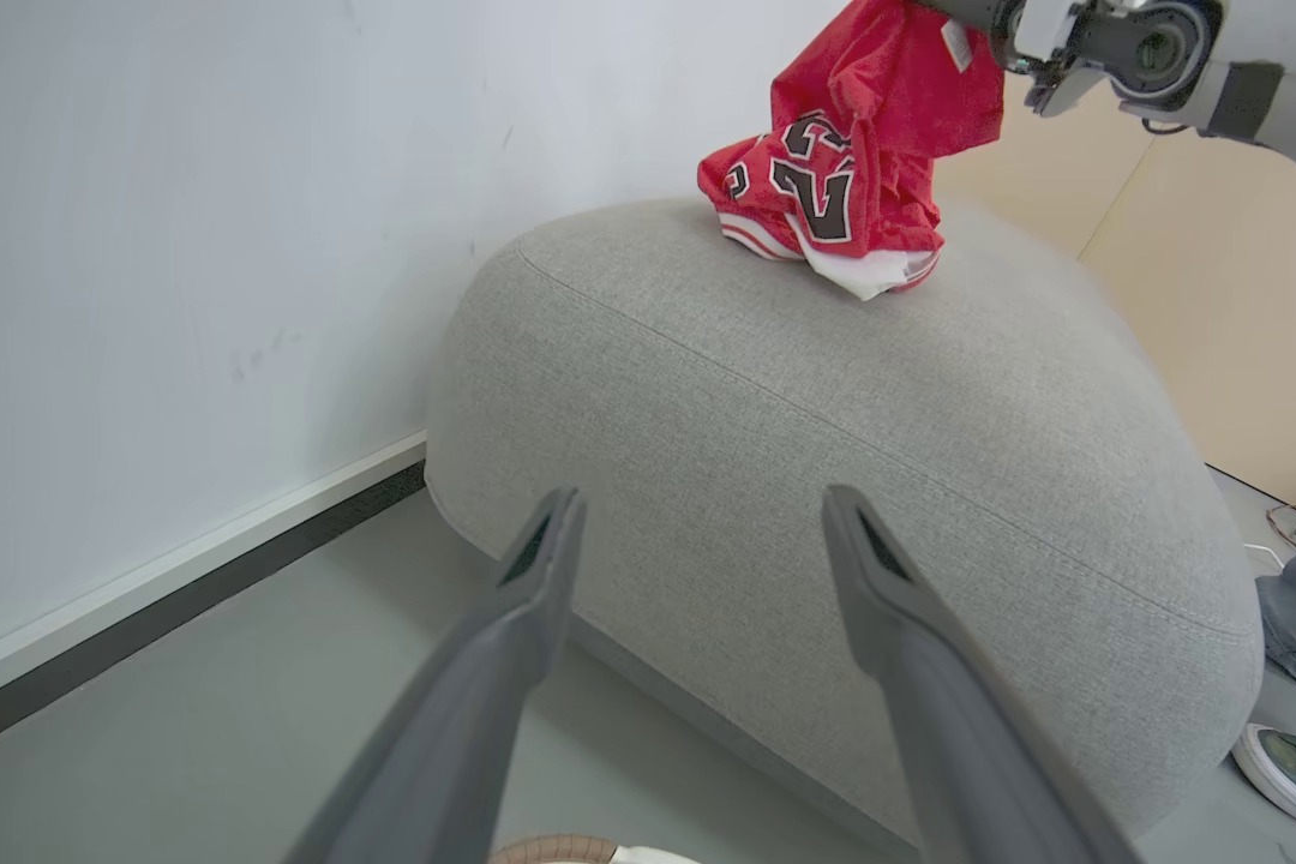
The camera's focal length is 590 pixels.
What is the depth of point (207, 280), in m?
0.349
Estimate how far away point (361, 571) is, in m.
0.534
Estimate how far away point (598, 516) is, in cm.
38.3
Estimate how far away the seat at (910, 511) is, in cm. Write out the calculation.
Real span ≈ 51.2 cm
Opposite edges: (516, 240), (1236, 735)
Span in pixels = √((1236 − 516)² + (735 − 240)²) = 874 px
Distance = focal length × real span ÷ span in pixels = 590 × 51.2 ÷ 874 = 34.6 cm
